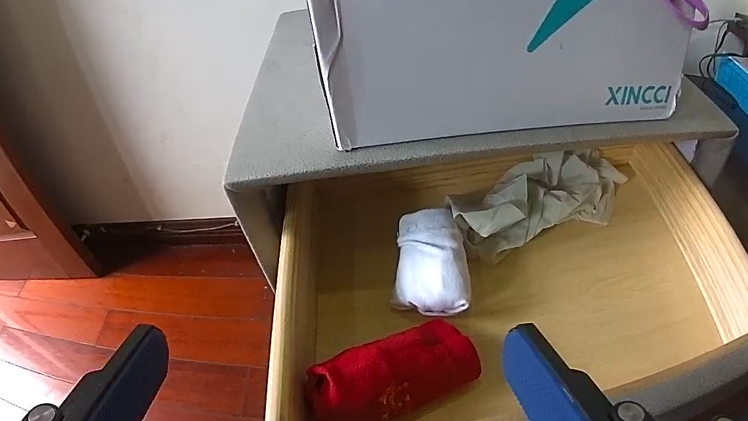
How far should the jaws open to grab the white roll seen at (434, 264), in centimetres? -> 5.7cm
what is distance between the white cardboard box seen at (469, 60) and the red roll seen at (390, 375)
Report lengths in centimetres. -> 21.1cm
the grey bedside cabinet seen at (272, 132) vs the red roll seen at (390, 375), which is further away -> the grey bedside cabinet
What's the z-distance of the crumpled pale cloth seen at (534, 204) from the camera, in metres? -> 0.344m
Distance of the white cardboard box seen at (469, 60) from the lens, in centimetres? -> 24.1cm
